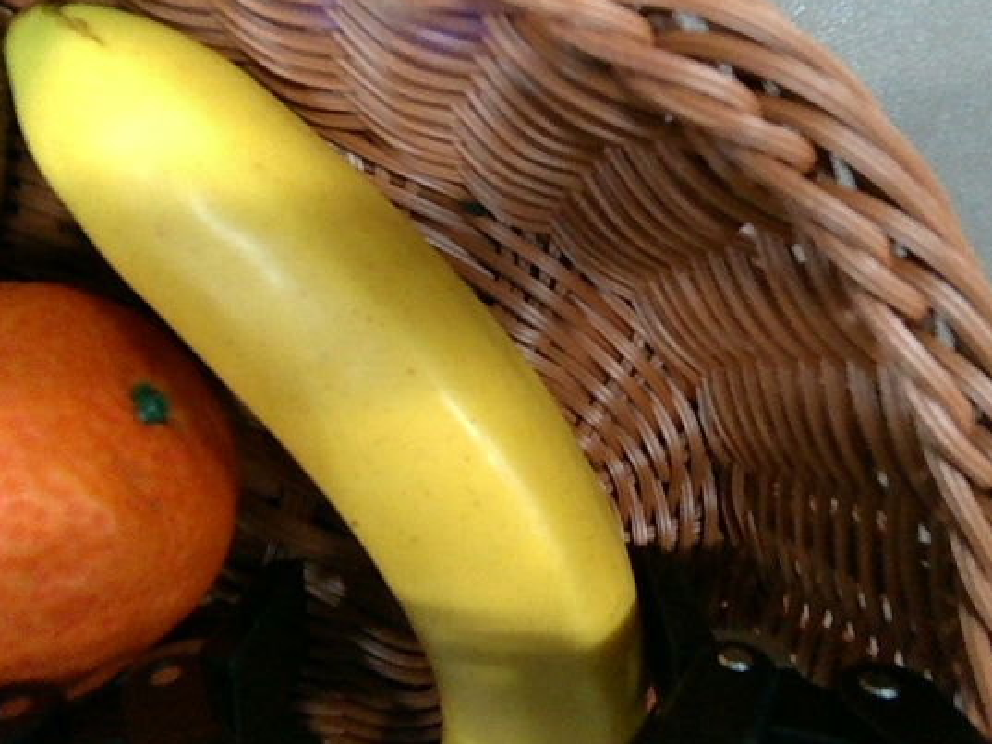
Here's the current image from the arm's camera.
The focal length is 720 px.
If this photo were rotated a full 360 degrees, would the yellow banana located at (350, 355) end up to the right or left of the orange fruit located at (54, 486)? right
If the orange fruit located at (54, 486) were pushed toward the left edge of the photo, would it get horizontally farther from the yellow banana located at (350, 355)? yes
